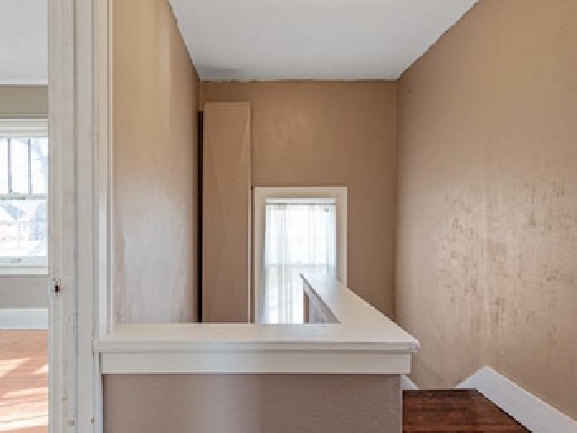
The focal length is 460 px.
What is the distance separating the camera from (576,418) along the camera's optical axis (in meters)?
1.84

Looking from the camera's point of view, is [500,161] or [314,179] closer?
[500,161]

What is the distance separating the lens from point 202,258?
4029 mm

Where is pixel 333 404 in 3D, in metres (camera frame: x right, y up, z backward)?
(0.14, -0.60, -1.43)

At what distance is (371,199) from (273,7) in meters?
2.00

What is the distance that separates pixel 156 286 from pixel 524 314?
6.04ft

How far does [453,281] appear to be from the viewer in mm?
3023

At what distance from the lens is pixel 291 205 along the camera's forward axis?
4.28m

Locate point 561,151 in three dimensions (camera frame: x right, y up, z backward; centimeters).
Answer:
(118, 28, -199)

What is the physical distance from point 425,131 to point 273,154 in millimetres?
1365

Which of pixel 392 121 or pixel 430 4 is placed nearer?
pixel 430 4

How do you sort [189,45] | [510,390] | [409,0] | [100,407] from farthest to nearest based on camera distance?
[189,45]
[409,0]
[510,390]
[100,407]

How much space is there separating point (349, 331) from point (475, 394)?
1502 millimetres

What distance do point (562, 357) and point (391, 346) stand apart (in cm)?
105

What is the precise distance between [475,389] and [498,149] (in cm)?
137

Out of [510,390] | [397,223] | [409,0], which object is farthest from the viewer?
[397,223]

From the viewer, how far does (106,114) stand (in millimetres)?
1503

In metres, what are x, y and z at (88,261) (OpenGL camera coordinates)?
(-0.61, -0.14, -1.40)

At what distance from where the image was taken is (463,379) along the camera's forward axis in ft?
9.25

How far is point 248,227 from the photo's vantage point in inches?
162

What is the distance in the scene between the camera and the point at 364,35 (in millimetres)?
3234

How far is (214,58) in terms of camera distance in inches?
144

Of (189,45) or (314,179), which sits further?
(314,179)
